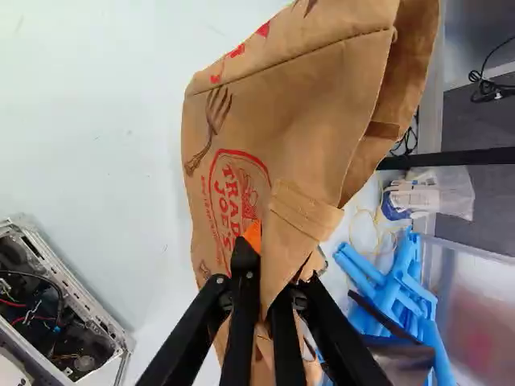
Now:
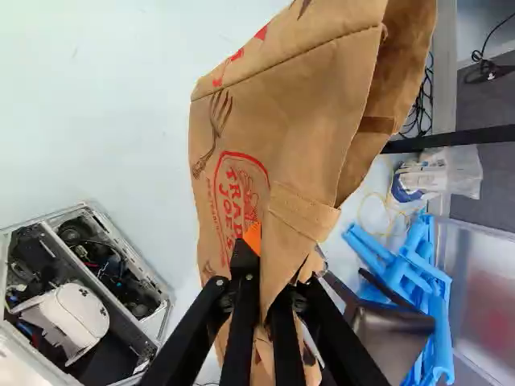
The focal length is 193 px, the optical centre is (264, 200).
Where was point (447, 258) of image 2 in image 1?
[431, 277]
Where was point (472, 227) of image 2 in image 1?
[457, 247]
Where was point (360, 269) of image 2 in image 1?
[350, 291]
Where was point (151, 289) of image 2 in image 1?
[101, 333]
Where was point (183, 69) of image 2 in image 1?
[159, 57]
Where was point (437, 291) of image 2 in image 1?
[425, 313]
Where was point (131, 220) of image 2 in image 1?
[78, 241]
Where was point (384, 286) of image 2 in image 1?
[375, 310]
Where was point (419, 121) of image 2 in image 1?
[406, 139]
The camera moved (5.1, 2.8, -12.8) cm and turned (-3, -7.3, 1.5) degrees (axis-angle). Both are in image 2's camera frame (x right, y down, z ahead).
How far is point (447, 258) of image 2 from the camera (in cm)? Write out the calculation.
In image 1: (431, 277)
Lens distortion: small
Corrected for the turn = (431, 277) rotated by (3, 7.3, -1.5) degrees = (478, 270)
Disparity in x = 478 - 447 = 31 px
Pixels from centre = 478 - 264 = 214 px
Depth = (focal length * move right - pixels from centre * move ahead) / disparity = (193 * 5.1 - 214 * (-12.8)) / 31 = (984.3 - (-2739.2)) / 31 = 3723.5 / 31 = 120.1 cm
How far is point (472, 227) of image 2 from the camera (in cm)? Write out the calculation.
In image 1: (457, 247)
Lens distortion: too large to triangulate
Estimated depth: about 102.2 cm
